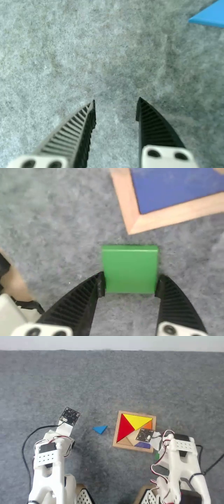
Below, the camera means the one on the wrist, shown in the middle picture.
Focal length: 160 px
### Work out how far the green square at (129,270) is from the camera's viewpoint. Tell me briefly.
Roughly 119 millimetres from the viewpoint.

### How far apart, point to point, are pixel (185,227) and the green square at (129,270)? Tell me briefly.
They're about 48 millimetres apart.

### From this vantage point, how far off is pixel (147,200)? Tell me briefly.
Close to 96 millimetres.

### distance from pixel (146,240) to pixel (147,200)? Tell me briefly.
Around 27 millimetres, point to point.

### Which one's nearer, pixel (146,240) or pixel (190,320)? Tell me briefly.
It's pixel (190,320).

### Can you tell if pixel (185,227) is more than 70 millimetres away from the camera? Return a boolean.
True

